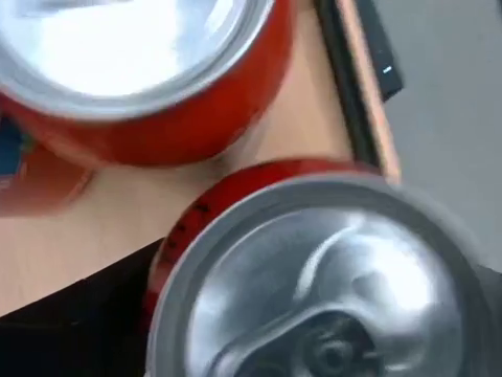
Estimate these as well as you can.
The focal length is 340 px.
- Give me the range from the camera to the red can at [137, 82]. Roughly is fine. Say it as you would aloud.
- fifty-nine millimetres
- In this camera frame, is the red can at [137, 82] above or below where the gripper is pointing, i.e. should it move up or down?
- up
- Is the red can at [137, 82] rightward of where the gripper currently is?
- no
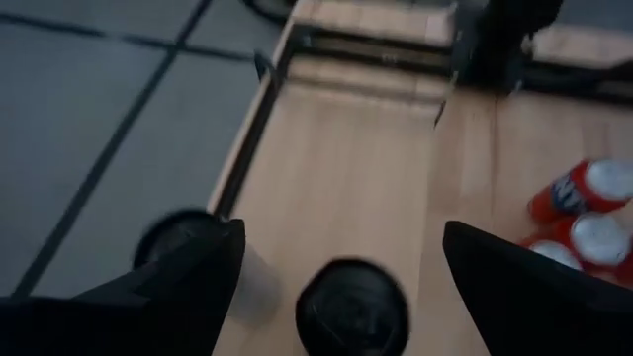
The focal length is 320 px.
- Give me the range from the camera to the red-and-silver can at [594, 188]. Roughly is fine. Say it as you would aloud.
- three hundred sixty-four millimetres
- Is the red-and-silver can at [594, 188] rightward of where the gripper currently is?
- yes
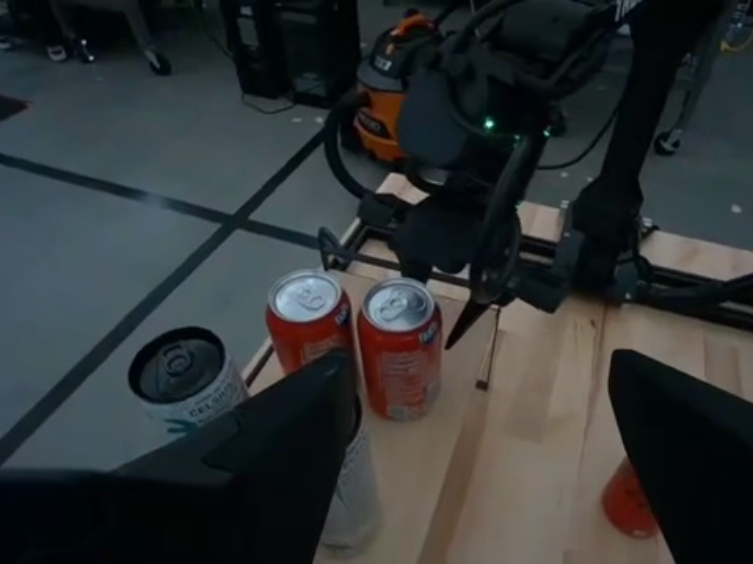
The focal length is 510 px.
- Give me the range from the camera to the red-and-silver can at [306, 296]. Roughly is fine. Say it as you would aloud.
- three hundred seventy-three millimetres
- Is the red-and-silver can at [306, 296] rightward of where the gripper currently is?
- no
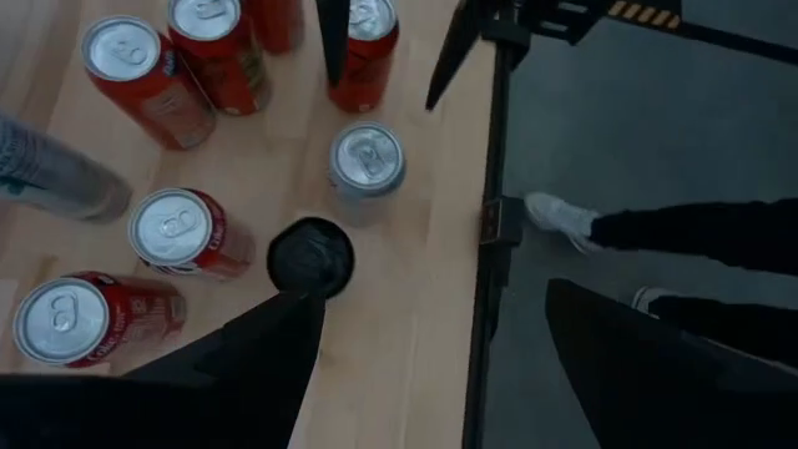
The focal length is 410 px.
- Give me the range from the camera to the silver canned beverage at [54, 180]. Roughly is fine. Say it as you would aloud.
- two hundred ninety-three millimetres
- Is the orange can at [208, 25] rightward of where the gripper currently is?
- no
